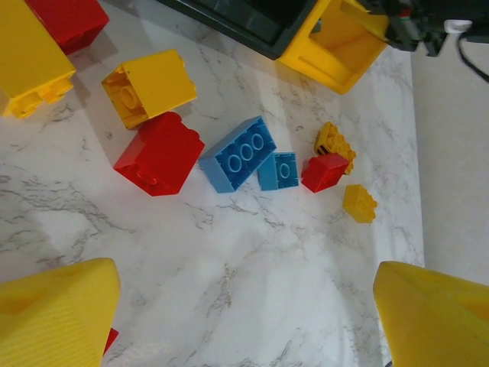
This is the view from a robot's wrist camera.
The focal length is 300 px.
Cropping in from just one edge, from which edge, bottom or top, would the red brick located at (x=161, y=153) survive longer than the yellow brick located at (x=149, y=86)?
top
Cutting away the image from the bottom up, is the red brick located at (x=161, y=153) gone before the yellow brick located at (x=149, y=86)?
yes
